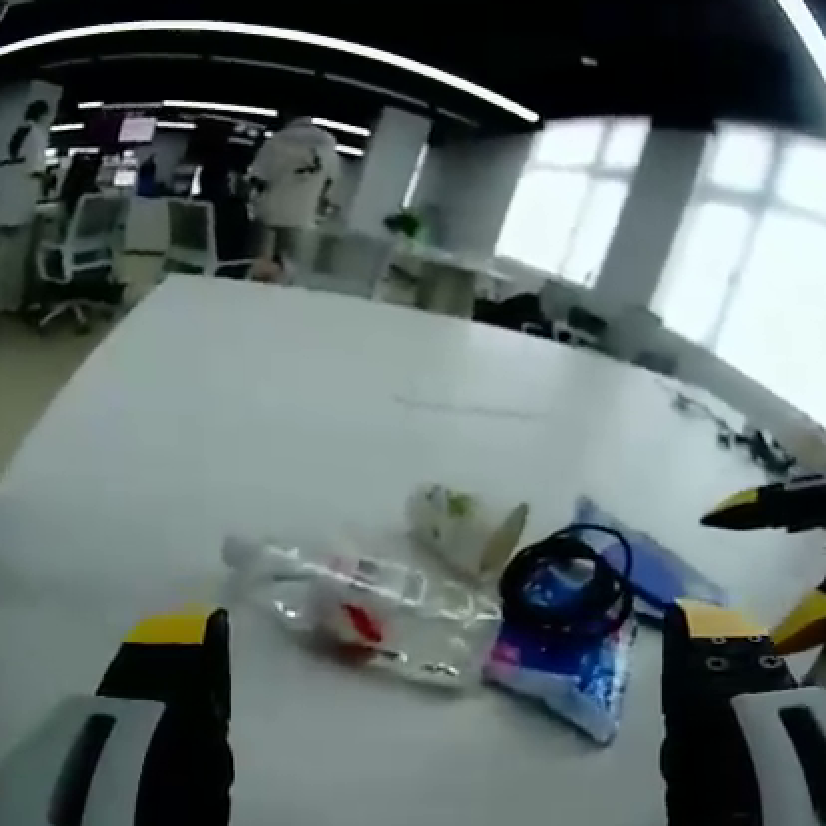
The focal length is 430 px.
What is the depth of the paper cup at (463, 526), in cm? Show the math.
Real size ≈ 5.8 cm
Endpoints: (454, 566), (471, 492)
Size in the image = √((471 - 454)² + (566 - 492)²) = 76 px
Depth = focal length × real size / size in the image = 430 × 5.8 / 76 = 32.8 cm
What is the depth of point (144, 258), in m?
3.717
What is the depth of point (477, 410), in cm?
64.6
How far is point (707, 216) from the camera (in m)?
2.233
